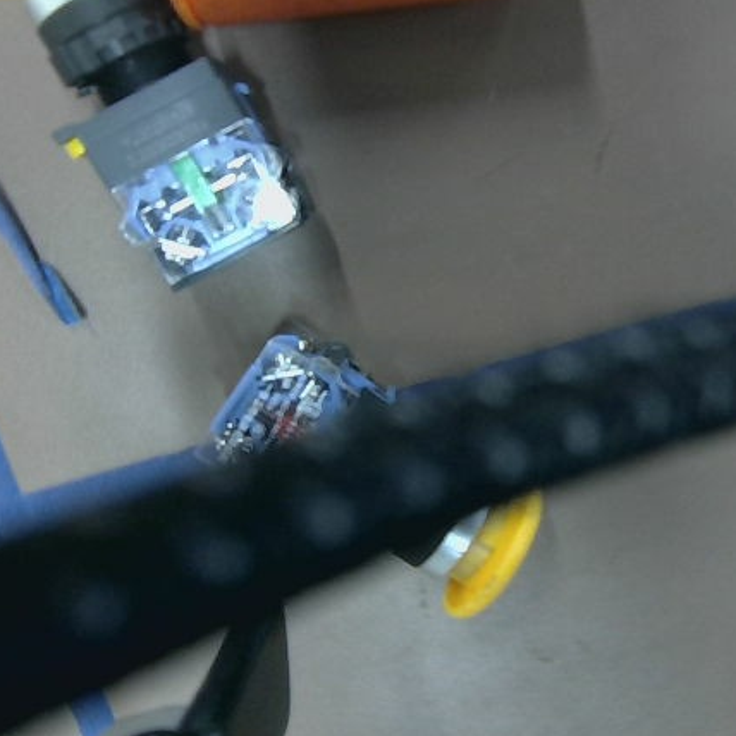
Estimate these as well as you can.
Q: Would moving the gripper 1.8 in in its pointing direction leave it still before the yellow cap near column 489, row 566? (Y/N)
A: N.
